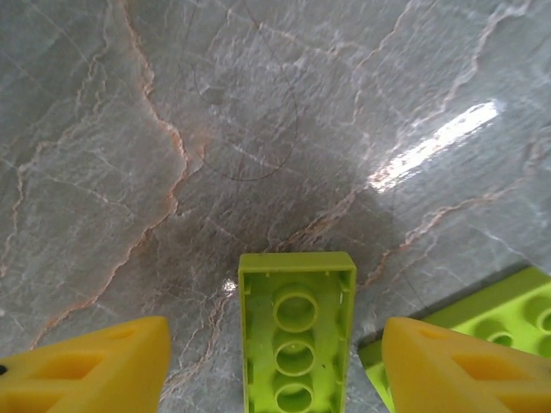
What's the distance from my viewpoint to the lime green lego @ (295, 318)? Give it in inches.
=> approximately 3.9 inches
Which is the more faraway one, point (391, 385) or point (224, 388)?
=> point (224, 388)
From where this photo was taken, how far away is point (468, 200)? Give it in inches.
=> approximately 4.0 inches
